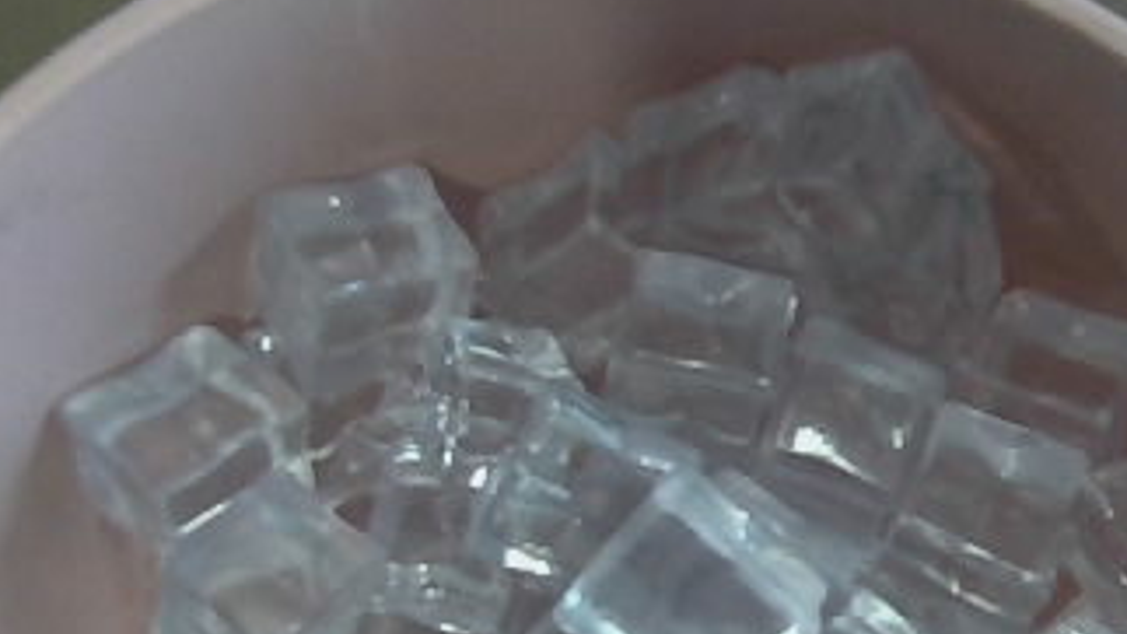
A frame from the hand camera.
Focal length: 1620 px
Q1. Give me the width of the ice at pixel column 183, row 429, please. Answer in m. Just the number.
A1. 0.03

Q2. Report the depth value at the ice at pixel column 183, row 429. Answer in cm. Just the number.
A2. 22

